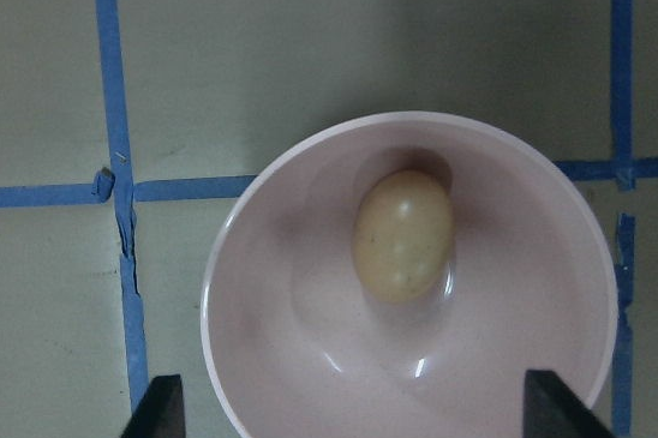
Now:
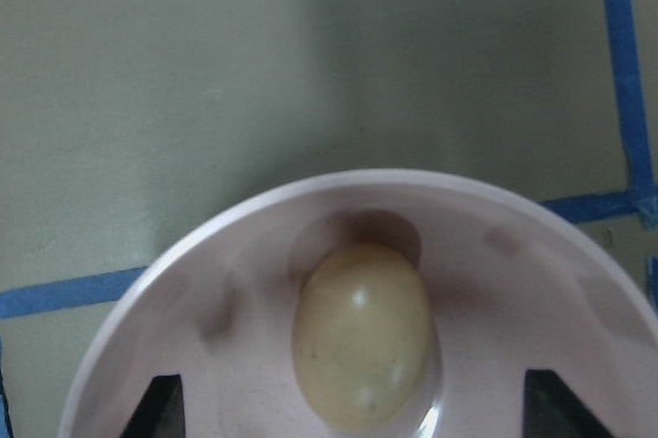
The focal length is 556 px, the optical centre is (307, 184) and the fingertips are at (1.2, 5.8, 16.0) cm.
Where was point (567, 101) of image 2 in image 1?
[571, 88]
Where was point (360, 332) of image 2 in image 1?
[405, 227]
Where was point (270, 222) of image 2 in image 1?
[345, 148]
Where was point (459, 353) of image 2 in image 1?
[467, 263]
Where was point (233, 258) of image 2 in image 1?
[316, 172]
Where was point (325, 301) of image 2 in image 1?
[381, 206]
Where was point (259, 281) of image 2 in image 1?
[331, 193]
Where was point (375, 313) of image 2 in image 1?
[416, 216]
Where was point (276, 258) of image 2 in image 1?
[345, 177]
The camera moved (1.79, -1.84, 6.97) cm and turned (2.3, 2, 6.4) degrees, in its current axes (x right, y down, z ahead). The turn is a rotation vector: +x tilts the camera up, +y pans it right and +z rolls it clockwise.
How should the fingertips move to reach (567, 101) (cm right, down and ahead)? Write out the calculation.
In image 1: (571, 88)
Lens distortion: small
Corrected for the turn = (571, 88) rotated by (-2.3, -2, -6.4) degrees = (535, 85)
Parallax in x = 535 − 567 = -32 px
Pixels from centre = 535 − 307 = 228 px
Depth = (focal length × move right − pixels from centre × move ahead) / parallax = (556 × 1.79 − 228 × 6.97) / (-32) = (995.24 − 1589.16) / (-32) = -593.92 / (-32) = 18.6 cm
Right of the camera = (x − centre x) × depth / focal length = (567 − 307) × 18.6 / 556 = 8.7 cm
Down from the camera = (y − centre y) × depth / focal length = (101 − 184) × 18.6 / 556 = -2.8 cm
Offset = (right, down, depth) − fingertips = (8.7, -2.8, 18.6) − (1.2, 5.8, 16.0) = (7.5, -8.6, 2.6) cm
If I closed now, would that point be between the fingertips? no
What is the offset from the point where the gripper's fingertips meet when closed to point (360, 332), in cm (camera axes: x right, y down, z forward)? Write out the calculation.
In image 1: (405, 227)
Lens distortion: small
Corrected for the turn = (405, 227) rotated by (-2.3, -2, -6.4) degrees = (391, 239)
Parallax in y = 239 − 332 = -93 px
Pixels from centre = 239 − 184 = 55 px
Depth = (focal length × move down − pixels from centre × move ahead) / parallax = (556 × (-1.84) − 55 × 6.97) / (-93) = (-1023.04 − 383.35) / (-93) = -1406.39 / (-93) = 15.1 cm
Right of the camera = (x − centre x) × depth / focal length = (360 − 307) × 15.1 / 556 = 1.4 cm
Down from the camera = (y − centre y) × depth / focal length = (332 − 184) × 15.1 / 556 = 4.0 cm
Offset = (right, down, depth) − fingertips = (1.4, 4.0, 15.1) − (1.2, 5.8, 16.0) = (0.2, -1.8, -0.9) cm
If I closed now, would that point be between the fingertips? no
